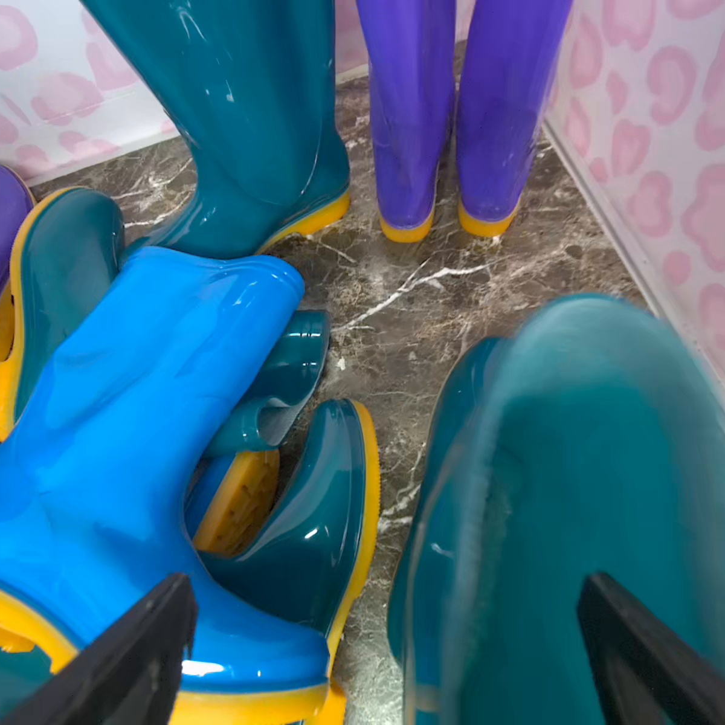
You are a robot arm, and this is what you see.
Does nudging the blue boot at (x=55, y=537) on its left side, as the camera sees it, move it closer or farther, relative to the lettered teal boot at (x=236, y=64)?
closer

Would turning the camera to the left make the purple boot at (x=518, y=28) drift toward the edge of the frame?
yes

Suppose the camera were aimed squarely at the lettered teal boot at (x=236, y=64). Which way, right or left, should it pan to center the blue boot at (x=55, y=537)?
left

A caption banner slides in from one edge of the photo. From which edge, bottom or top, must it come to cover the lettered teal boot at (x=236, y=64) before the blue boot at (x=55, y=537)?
top

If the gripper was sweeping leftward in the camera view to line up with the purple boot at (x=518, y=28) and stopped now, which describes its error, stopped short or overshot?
overshot

